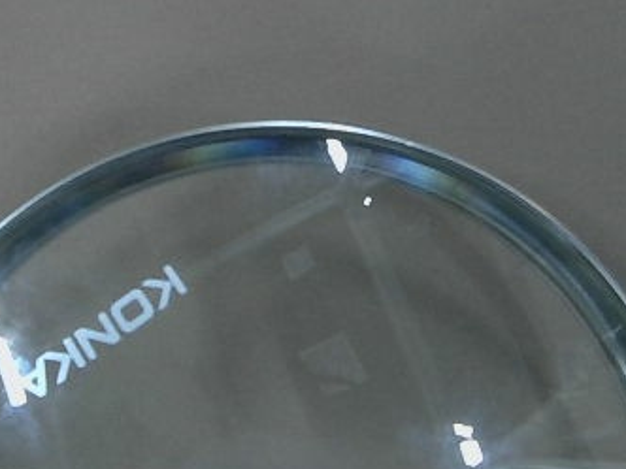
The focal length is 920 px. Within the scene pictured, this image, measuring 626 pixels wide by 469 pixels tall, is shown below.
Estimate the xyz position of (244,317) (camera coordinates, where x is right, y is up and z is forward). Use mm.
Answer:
(-16, -19, 222)

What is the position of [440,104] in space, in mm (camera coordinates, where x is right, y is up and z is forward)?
(30, 31, 215)

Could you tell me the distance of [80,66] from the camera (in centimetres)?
21.0

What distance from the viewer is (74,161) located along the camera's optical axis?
8.32 inches

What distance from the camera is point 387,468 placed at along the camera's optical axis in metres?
0.22

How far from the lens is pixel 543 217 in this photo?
20.9cm

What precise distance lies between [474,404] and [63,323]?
0.323 ft

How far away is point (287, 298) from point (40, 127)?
0.07m

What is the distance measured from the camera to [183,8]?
211 mm

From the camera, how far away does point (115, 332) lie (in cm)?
22.0

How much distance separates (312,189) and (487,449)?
74 millimetres

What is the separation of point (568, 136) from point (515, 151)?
1.3 cm

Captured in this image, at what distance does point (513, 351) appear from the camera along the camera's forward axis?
0.22 metres

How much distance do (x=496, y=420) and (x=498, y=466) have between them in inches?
0.41

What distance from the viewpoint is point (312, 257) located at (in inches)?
8.69

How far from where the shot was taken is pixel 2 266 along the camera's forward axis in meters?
0.21

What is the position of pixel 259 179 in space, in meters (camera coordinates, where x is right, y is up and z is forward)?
(-0.013, 0.013, 0.218)

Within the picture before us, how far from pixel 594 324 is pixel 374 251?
0.174 ft
